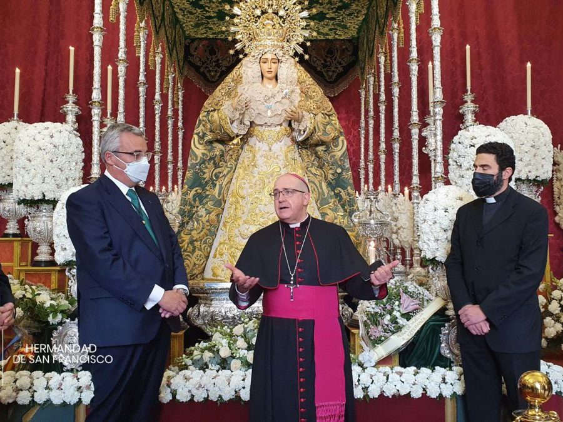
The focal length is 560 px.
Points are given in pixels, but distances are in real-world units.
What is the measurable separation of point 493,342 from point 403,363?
3.50 feet

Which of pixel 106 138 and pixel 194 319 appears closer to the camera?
pixel 106 138

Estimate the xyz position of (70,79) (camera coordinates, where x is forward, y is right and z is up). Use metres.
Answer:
(6.08, -2.27, 1.42)

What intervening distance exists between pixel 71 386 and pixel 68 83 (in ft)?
17.0

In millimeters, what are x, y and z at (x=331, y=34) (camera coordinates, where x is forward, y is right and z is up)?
(7735, 685, 2439)

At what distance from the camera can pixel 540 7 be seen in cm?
712

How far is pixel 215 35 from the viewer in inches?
302

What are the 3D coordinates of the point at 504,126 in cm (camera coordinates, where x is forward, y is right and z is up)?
(577, 230, 87)

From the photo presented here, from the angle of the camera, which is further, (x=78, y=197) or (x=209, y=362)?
(x=209, y=362)

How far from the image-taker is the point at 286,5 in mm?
4984

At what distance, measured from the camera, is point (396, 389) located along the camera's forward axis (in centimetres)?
347

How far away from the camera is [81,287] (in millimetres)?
2492

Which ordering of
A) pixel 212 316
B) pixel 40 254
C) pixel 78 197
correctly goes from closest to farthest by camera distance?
pixel 78 197
pixel 212 316
pixel 40 254

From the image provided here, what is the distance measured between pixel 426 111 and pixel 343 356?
5.85 m

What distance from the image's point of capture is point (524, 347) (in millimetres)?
2795

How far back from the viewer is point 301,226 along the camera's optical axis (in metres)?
2.83

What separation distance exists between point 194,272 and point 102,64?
4.31 meters

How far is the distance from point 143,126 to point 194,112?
289 cm

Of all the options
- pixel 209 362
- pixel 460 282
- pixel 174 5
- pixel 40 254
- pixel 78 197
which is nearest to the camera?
pixel 78 197

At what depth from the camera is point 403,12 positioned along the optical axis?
797cm

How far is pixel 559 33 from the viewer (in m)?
7.03

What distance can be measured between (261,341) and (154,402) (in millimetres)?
564

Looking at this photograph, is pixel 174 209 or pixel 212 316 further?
pixel 174 209
